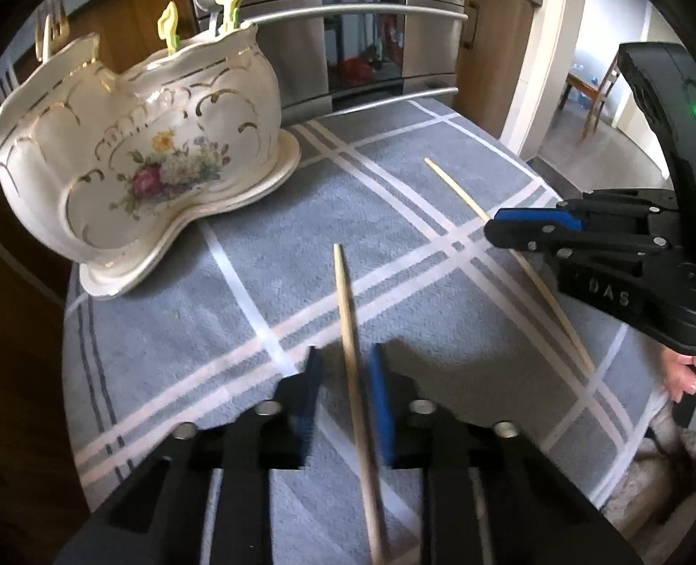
Find a grey checked cloth. Give the pixel, then the depth in cm.
Answer:
x=256, y=269, 15.6 centimetres
Is there a white floral ceramic holder in this image? Reply YES or NO.
Answer:
YES.
